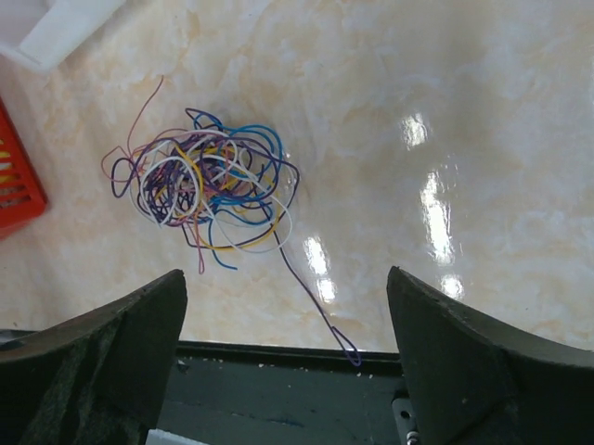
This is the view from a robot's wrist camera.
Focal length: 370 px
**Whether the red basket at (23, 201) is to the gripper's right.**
No

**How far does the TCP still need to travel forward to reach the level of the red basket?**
22.1 centimetres

